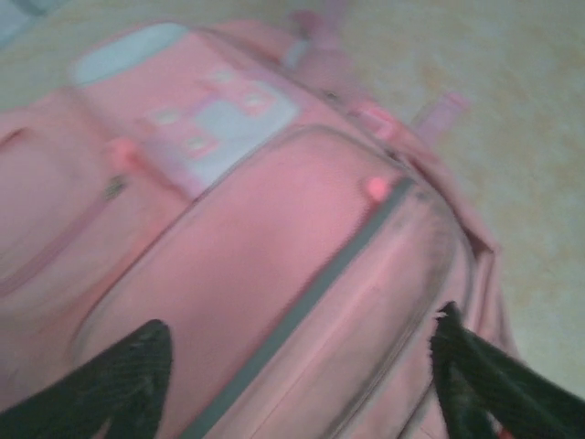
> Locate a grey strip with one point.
column 311, row 293
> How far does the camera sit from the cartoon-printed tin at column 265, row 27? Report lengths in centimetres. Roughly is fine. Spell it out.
No cartoon-printed tin in this image
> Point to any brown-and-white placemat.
Can't see any brown-and-white placemat
